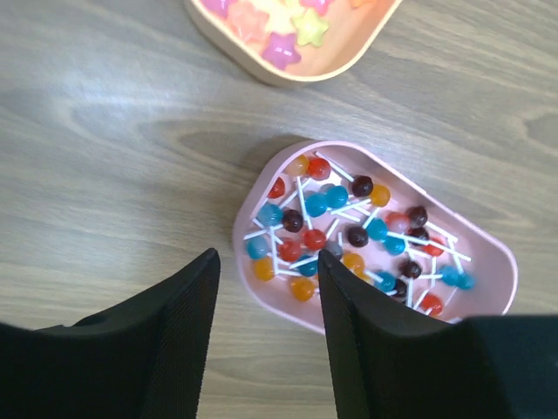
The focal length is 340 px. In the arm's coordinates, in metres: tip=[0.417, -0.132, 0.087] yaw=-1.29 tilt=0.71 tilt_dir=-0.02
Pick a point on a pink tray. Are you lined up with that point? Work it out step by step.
Pink tray: at (410, 188)
Where the gripper would land if lowered straight down: (247, 226)
Offset right in the picture ≈ 0.103 m
Offset up in the picture ≈ 0.020 m
Picture right, in the arm's axes = (cos(yaw), sin(yaw)) = (cos(-1.29), sin(-1.29)) = (0.277, -0.961)
Picture up, in the arm's axes = (-sin(yaw), cos(yaw)) = (0.961, 0.277)
Move = offset right * picture right + offset up * picture up = 0.103 * (0.277, -0.961) + 0.020 * (0.961, 0.277) = (0.048, -0.093) m
Goal = tip + move = (0.417, -0.132) + (0.048, -0.093) = (0.465, -0.225) m
Distance to move = sqrt(0.048^2 + (-0.093)^2) = 0.105 m
Lined up (within 0.02 m)? 0.105 >= 0.02, so no
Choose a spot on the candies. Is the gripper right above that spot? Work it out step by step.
Candies: at (349, 237)
Where the gripper would land if lowered straight down: (247, 226)
Offset right in the picture ≈ 0.067 m
Offset up in the picture ≈ -0.012 m
Picture right, in the arm's axes = (cos(yaw), sin(yaw)) = (cos(-1.29), sin(-1.29)) = (0.277, -0.961)
Picture up, in the arm's axes = (-sin(yaw), cos(yaw)) = (0.961, 0.277)
Move = offset right * picture right + offset up * picture up = 0.067 * (0.277, -0.961) + (-0.012) * (0.961, 0.277) = (0.007, -0.068) m
Goal = tip + move = (0.417, -0.132) + (0.007, -0.068) = (0.424, -0.200) m
Distance to move = sqrt(0.007^2 + (-0.068)^2) = 0.068 m
Lined up (within 0.02 m)? 0.068 >= 0.02, so no
